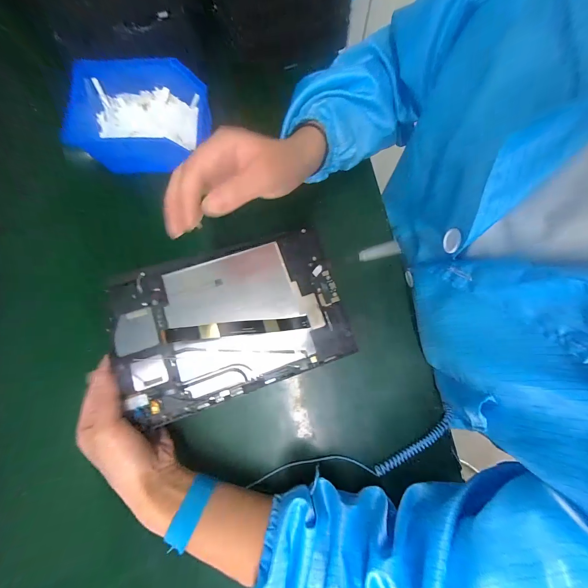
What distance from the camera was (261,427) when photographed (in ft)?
1.143

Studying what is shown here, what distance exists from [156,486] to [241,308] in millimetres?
175

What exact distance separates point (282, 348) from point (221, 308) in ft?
0.257

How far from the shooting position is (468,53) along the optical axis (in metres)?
0.211

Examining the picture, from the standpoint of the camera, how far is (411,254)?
1.013 feet

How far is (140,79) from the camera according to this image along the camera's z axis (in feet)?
1.078

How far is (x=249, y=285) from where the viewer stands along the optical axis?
30.6cm

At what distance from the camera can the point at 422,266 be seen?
0.283 metres

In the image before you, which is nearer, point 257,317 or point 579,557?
point 579,557

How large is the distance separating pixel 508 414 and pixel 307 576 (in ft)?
0.651

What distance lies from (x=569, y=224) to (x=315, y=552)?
29.5cm

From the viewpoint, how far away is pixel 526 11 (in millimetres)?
177

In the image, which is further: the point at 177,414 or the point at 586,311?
the point at 177,414

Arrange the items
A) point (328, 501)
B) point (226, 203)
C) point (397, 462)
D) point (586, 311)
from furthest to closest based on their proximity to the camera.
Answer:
1. point (397, 462)
2. point (328, 501)
3. point (226, 203)
4. point (586, 311)

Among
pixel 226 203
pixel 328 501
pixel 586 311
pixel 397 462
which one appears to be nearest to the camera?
pixel 586 311

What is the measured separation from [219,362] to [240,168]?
18.6 cm

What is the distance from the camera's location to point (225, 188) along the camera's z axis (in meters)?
0.214

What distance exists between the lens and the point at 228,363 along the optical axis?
0.287 meters

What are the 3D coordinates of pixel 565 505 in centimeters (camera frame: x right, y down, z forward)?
(15.4, 12.0, 15.7)

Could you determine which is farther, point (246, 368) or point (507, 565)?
point (246, 368)

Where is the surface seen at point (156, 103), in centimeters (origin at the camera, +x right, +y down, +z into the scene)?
(-17.1, -23.6, 34.3)

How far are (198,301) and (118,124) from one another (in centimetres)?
24.6

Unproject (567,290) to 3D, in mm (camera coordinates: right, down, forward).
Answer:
(149, -2, 151)
